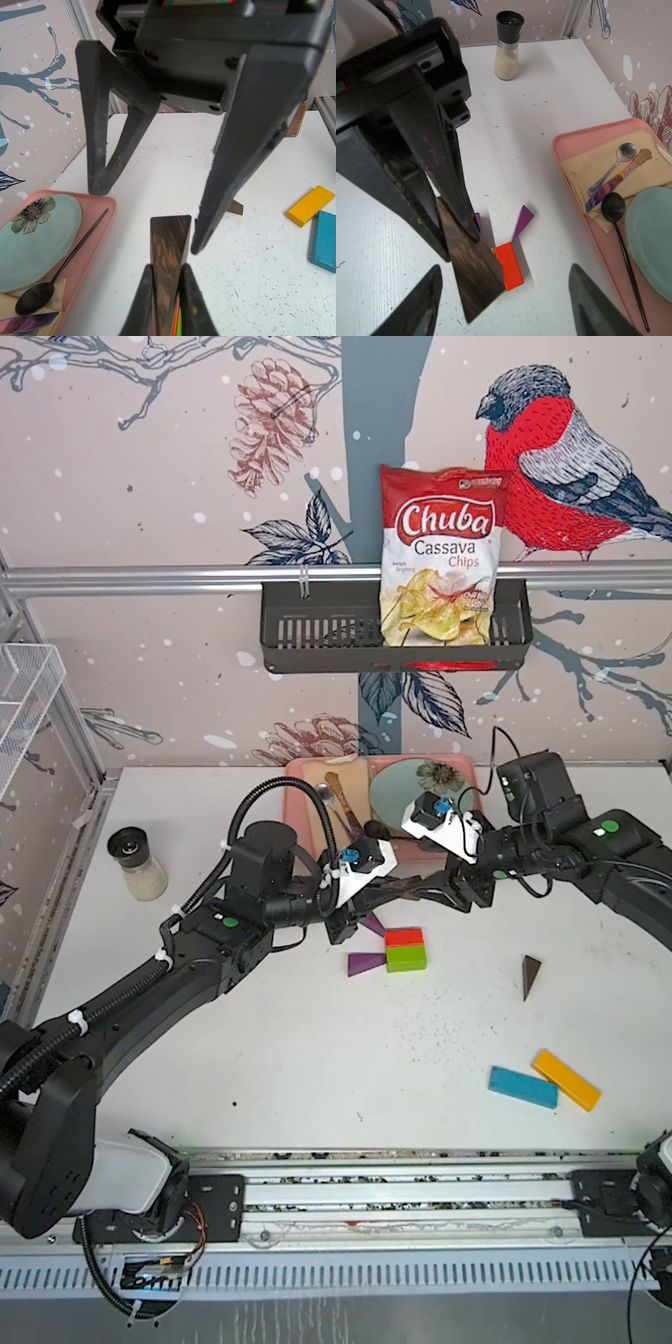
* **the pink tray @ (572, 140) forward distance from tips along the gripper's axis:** 36 cm
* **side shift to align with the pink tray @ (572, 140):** 15 cm to the right
